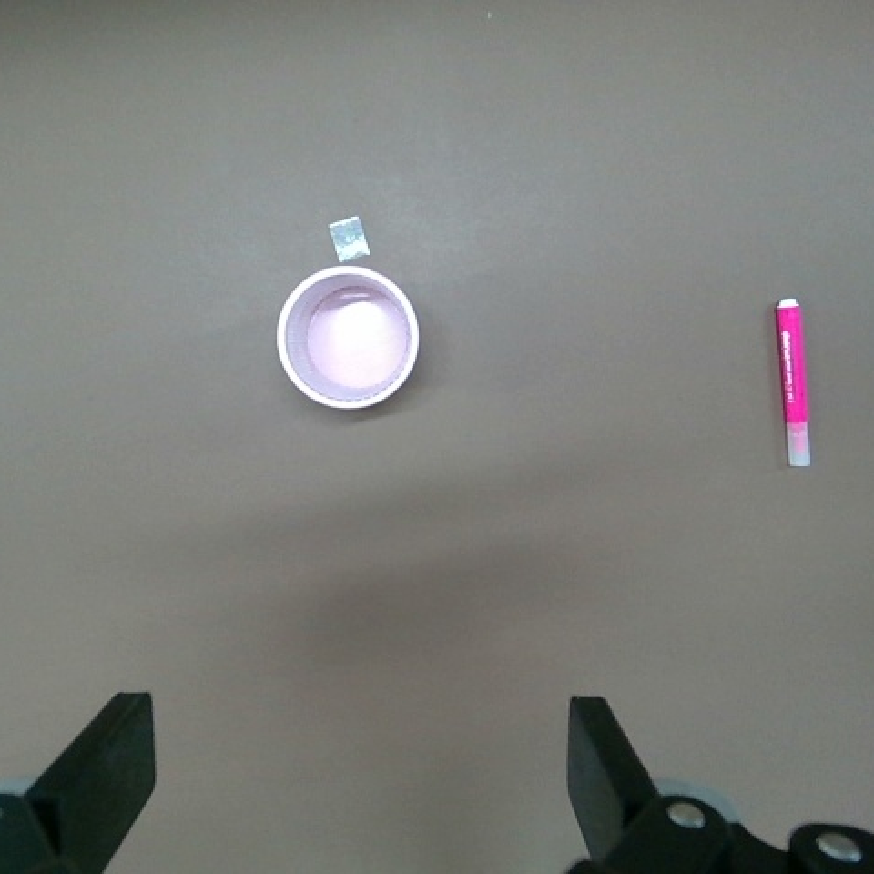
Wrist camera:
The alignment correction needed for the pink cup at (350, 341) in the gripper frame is 3.4 centimeters left and 10.8 centimeters up.
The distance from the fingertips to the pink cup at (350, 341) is 40.0 centimeters.
